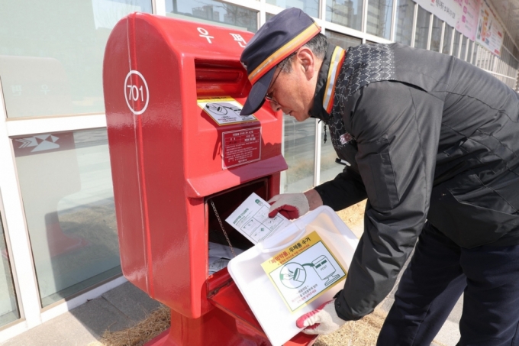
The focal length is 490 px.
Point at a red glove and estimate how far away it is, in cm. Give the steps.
Pixel: (320, 320)
Edges: (295, 324), (337, 315)
Span in the image = √((337 - 295)² + (324 - 315)²) = 43 px
Real span ≈ 9.4 cm
Depth = focal length × real span / span in the image = 490 × 9.4 / 43 = 107.1 cm
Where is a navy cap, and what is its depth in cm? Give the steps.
Pixel: (273, 51)
Edges: (240, 113), (300, 10)
Span in the image = √((300 - 240)² + (113 - 10)²) = 119 px
Real span ≈ 24.3 cm
Depth = focal length × real span / span in the image = 490 × 24.3 / 119 = 100.1 cm
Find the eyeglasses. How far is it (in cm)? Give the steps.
Pixel: (270, 94)
Edges: (268, 101), (285, 59)
Span in the image = √((285 - 268)² + (101 - 59)²) = 45 px
Real span ≈ 10.3 cm
Depth = focal length × real span / span in the image = 490 × 10.3 / 45 = 112.2 cm
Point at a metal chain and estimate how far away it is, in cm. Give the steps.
Pixel: (222, 227)
Edges: (211, 199), (234, 257)
Span in the image = √((234 - 211)² + (257 - 199)²) = 62 px
Real span ≈ 15.3 cm
Depth = focal length × real span / span in the image = 490 × 15.3 / 62 = 120.9 cm
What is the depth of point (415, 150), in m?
0.905
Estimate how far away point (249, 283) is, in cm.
110.6
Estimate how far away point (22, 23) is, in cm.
149.9
